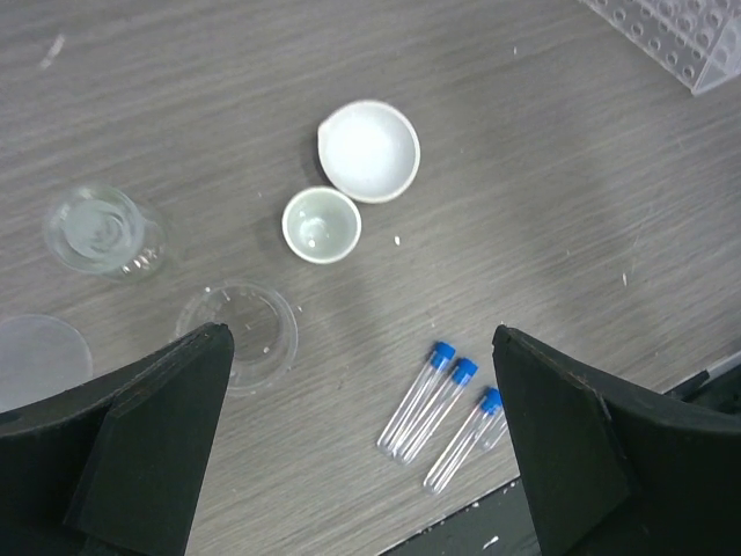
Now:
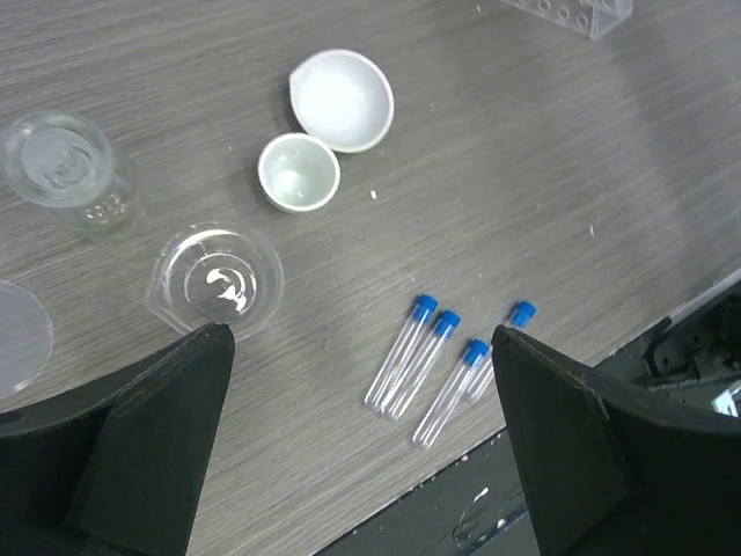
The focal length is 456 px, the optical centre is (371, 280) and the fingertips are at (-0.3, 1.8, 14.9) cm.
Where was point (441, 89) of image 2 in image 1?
[472, 134]
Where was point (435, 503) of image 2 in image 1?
[443, 547]
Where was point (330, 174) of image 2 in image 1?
[352, 226]
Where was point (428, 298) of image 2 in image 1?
[446, 345]
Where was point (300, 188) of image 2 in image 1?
[321, 240]
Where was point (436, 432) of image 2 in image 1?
[448, 477]
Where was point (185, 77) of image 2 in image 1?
[221, 126]
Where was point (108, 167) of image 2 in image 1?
[138, 233]
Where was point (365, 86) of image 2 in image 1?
[392, 135]
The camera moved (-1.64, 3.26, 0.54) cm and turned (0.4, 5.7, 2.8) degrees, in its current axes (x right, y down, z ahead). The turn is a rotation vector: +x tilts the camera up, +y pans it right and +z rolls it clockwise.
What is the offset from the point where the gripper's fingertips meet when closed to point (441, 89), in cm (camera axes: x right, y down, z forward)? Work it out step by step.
In image 1: (472, 134)
Lens distortion: small
Corrected for the turn = (472, 134) rotated by (-0.4, -5.7, -2.8) degrees = (418, 136)
Disparity in y = 136 - 89 = 47 px
Pixels from centre = 136 - 280 = -144 px
Depth = (focal length * move down - pixels from centre * move ahead) / disparity = (456 * 3.26 - (-144) * 0.54) / 47 = (1486.56 - (-77.76)) / 47 = 1564.32 / 47 = 33.3 cm
Right of the camera = (x - centre x) * depth / focal length = (441 - 371) * 33.3 / 456 = 5.1 cm
Down from the camera = (y - centre y) * depth / focal length = (89 - 280) * 33.3 / 456 = -13.9 cm
From the fingertips = (right, down, depth) - fingertips = (5.1, -13.9, 33.3) - (-0.3, 1.8, 14.9) = (5.4, -15.7, 18.4) cm
Between the fingers? no
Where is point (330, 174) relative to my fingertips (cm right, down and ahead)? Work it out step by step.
In image 1: (352, 226)
Lens distortion: small
Corrected for the turn = (352, 226) rotated by (-0.4, -5.7, -2.8) degrees = (304, 231)
Disparity in y = 231 - 174 = 57 px
Pixels from centre = 231 - 280 = -49 px
Depth = (focal length * move down - pixels from centre * move ahead) / disparity = (456 * 3.26 - (-49) * 0.54) / 57 = (1486.56 - (-26.46)) / 57 = 1513.02 / 57 = 26.5 cm
Right of the camera = (x - centre x) * depth / focal length = (330 - 371) * 26.5 / 456 = -2.4 cm
Down from the camera = (y - centre y) * depth / focal length = (174 - 280) * 26.5 / 456 = -6.2 cm
From the fingertips = (right, down, depth) - fingertips = (-2.4, -6.2, 26.5) - (-0.3, 1.8, 14.9) = (-2.1, -8.0, 11.6) cm
Between the fingers? no
